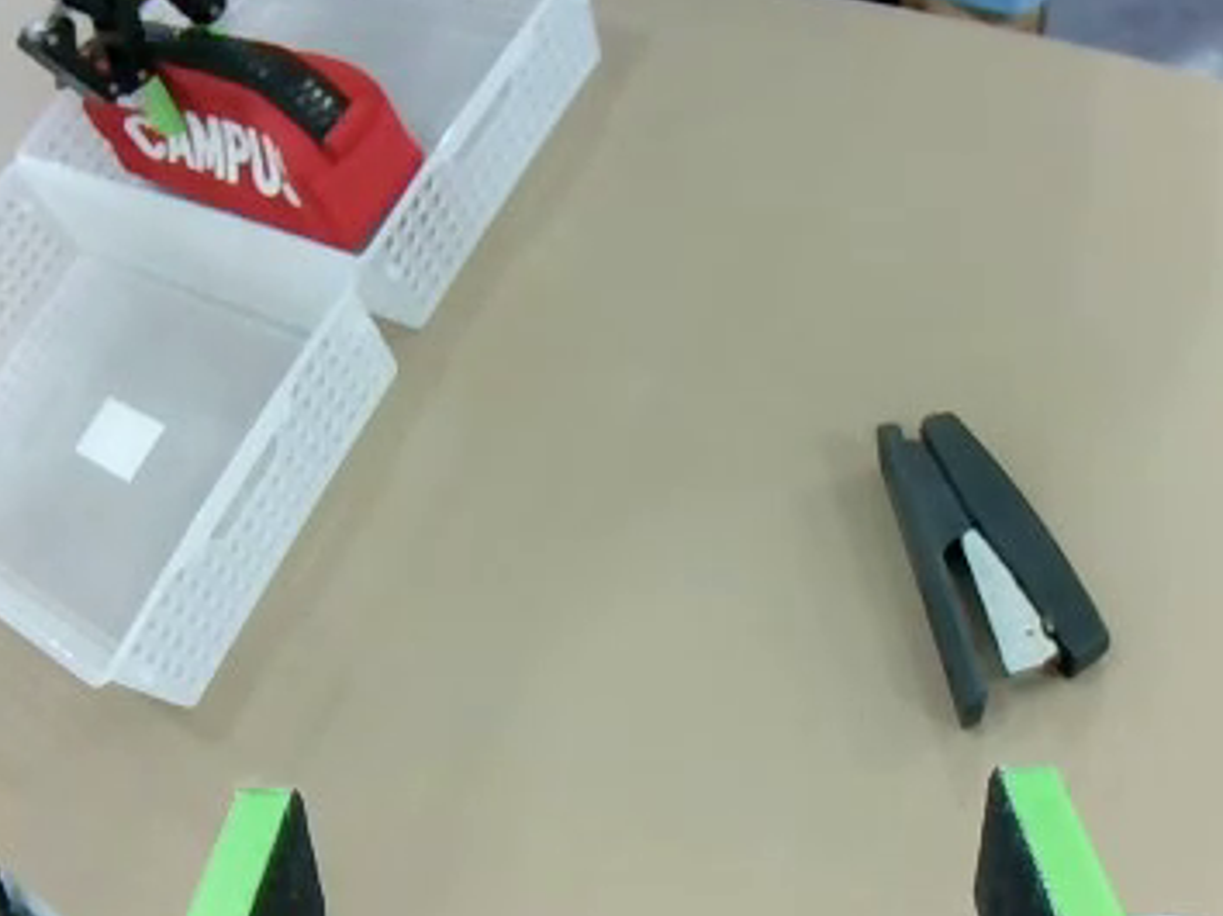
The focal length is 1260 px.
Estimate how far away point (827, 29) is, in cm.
63.3
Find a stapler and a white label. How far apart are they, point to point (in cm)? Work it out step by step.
Stapler: at (969, 530), depth: about 46.5 cm
White label: at (119, 444), depth: about 63.4 cm
Offset across the image: about 40.3 cm
Depth offset = 63.4 - 46.5 = 16.9 cm
Straight-line distance = sqrt(offset across the image^2 + depth offset^2) = sqrt(40.3^2 + 16.9^2) = 43.7 cm
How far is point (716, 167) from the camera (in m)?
0.609
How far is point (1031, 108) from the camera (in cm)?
57.5
